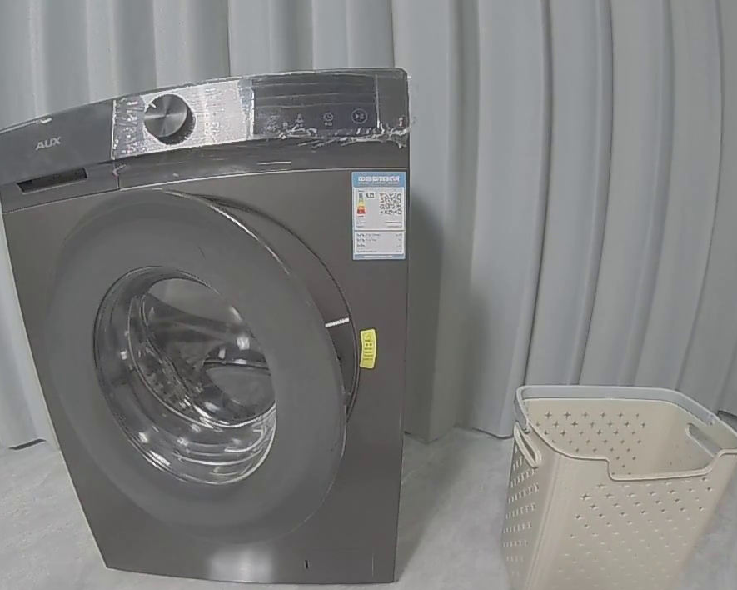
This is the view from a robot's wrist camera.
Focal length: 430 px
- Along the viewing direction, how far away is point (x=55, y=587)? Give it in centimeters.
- approx. 60.6 cm
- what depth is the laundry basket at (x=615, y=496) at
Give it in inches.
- approx. 21.9 in
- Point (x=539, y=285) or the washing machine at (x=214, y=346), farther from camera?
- point (x=539, y=285)
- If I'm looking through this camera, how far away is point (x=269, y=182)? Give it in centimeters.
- approx. 54.0 cm
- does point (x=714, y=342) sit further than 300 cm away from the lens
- no
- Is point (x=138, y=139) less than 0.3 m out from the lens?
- no
